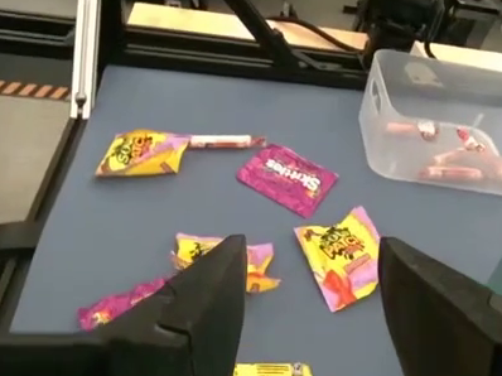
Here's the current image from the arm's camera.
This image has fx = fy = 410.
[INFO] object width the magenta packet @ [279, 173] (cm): 8.1
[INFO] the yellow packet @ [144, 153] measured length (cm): 6.8
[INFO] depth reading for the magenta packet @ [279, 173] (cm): 40.5
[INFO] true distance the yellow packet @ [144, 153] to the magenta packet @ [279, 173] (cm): 12.9
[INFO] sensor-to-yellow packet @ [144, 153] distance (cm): 37.6
